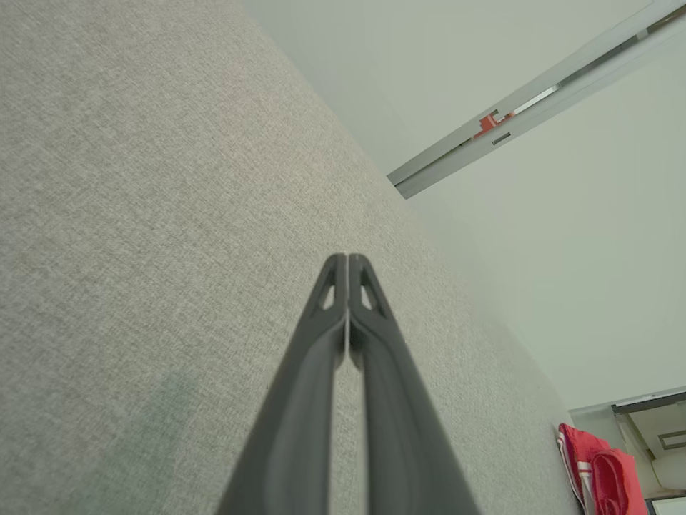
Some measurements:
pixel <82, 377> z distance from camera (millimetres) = 124
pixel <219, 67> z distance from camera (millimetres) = 254
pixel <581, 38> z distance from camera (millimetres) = 540
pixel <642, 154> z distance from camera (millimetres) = 636
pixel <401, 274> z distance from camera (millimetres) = 326
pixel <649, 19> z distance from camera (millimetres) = 504
